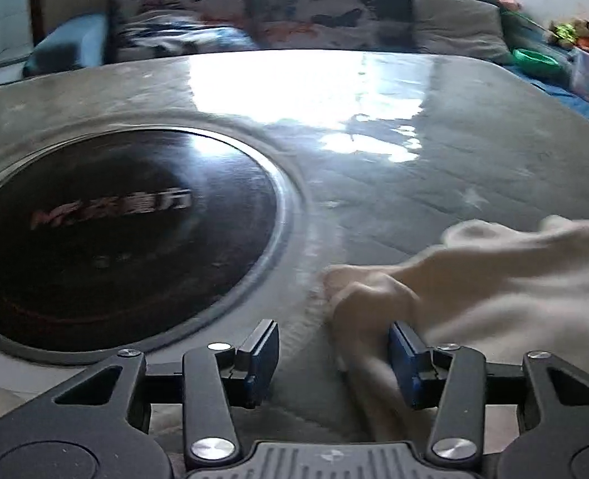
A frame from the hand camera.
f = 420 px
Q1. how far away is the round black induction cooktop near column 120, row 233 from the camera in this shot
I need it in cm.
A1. approx. 21.8 centimeters

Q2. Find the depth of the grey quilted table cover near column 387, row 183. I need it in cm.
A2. approx. 26.8 centimeters

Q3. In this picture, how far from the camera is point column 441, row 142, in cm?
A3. approx. 32.7 centimeters

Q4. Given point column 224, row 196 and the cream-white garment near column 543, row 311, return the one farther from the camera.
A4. point column 224, row 196

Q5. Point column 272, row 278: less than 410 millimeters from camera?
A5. yep

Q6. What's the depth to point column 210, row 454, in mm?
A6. approx. 64 millimeters

